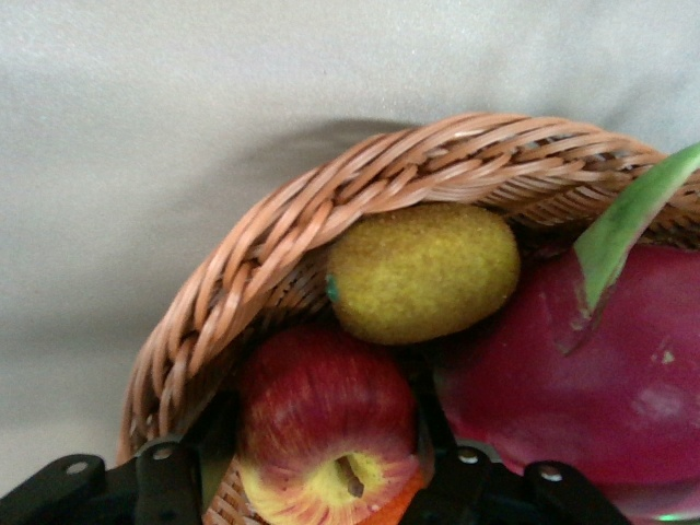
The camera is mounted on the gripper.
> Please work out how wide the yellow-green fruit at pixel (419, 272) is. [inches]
1.7 inches
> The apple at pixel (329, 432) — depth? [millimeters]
133 millimeters
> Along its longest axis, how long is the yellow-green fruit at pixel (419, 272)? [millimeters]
64 millimeters
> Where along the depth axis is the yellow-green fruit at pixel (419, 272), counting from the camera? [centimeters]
12.8 centimeters
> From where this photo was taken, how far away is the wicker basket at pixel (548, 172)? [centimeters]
12.9 centimeters
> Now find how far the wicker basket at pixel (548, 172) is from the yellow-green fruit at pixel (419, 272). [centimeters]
5.0 centimeters
